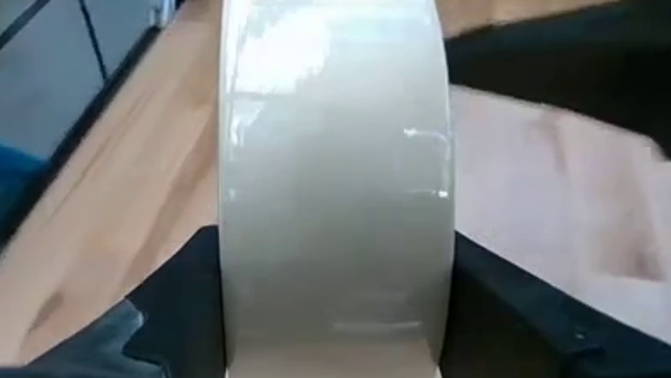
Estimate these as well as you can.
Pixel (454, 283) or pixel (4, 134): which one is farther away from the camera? pixel (4, 134)
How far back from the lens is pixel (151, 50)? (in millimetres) around 526 millimetres
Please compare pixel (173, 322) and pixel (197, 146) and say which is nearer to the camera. pixel (173, 322)
